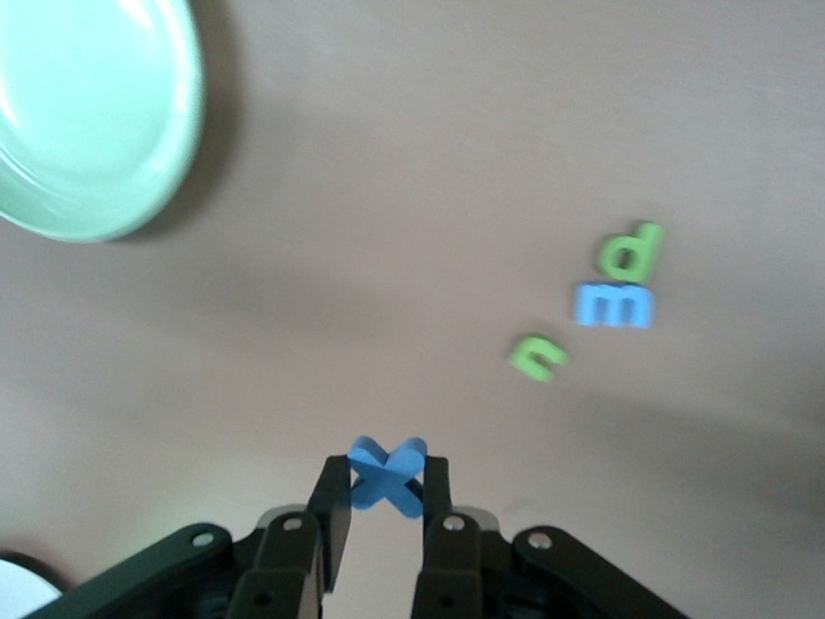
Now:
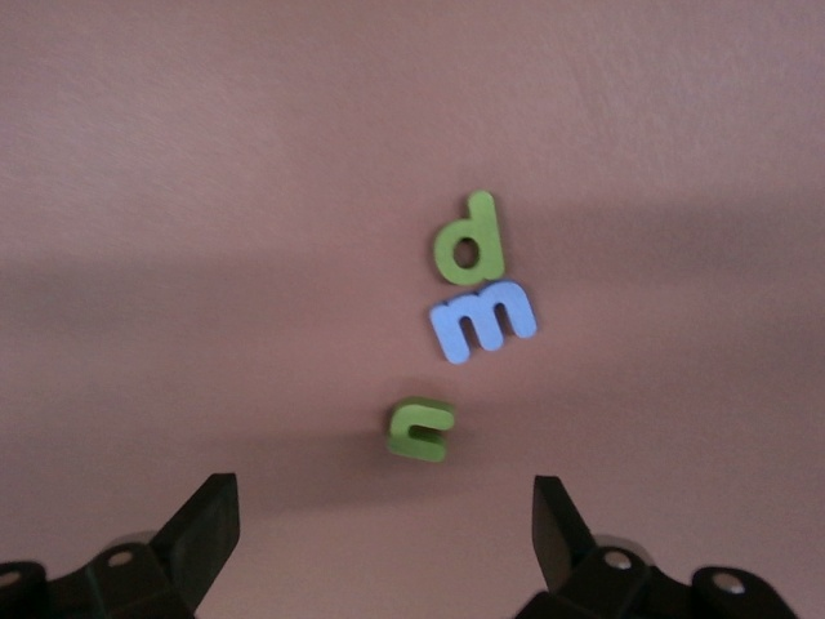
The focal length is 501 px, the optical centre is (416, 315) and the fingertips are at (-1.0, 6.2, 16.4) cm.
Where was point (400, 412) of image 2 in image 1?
[528, 340]
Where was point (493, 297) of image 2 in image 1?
[627, 293]
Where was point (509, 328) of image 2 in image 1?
[628, 317]
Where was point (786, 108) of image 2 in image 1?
out of view
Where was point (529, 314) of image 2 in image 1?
[647, 313]
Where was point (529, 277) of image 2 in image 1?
[660, 290]
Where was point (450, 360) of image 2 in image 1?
[579, 320]
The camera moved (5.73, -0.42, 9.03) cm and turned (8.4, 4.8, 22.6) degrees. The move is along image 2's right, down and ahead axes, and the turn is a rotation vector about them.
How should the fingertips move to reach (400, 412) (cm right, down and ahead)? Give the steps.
In image 1: (528, 340)
Lens distortion: small
Without the rotation = (528, 340) rotated by (-8.4, -4.8, -22.6) degrees = (502, 375)
Parallax in x = 502 - 400 = 102 px
Pixels from centre = 502 - 416 = 86 px
Depth = (focal length * move right - pixels from centre * move ahead) / parallax = (501 * 5.73 - 86 * 9.03) / 102 = (2870.73 - 776.58) / 102 = 2094.15 / 102 = 20.5 cm
Right of the camera = (x - centre x) * depth / focal length = (400 - 416) * 20.5 / 501 = -0.7 cm
Down from the camera = (y - centre y) * depth / focal length = (412 - 315) * 20.5 / 501 = 4.0 cm
From the fingertips = (right, down, depth) - fingertips = (-0.7, 4.0, 20.5) - (-1.0, 6.2, 16.4) = (0.3, -2.2, 4.1) cm
Is that point where the fingertips would close? no
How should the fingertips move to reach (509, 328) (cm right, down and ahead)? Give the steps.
In image 1: (628, 317)
Lens distortion: small
Without the rotation = (628, 317) rotated by (-8.4, -4.8, -22.6) degrees = (580, 316)
Parallax in x = 580 - 509 = 71 px
Pixels from centre = 580 - 416 = 164 px
Depth = (focal length * move right - pixels from centre * move ahead) / parallax = (501 * 5.73 - 164 * 9.03) / 71 = (2870.73 - 1480.92) / 71 = 1389.81 / 71 = 19.6 cm
Right of the camera = (x - centre x) * depth / focal length = (509 - 416) * 19.6 / 501 = 3.6 cm
Down from the camera = (y - centre y) * depth / focal length = (328 - 315) * 19.6 / 501 = 0.5 cm
From the fingertips = (right, down, depth) - fingertips = (3.6, 0.5, 19.6) - (-1.0, 6.2, 16.4) = (4.6, -5.7, 3.2) cm
Is that point where the fingertips would close? no
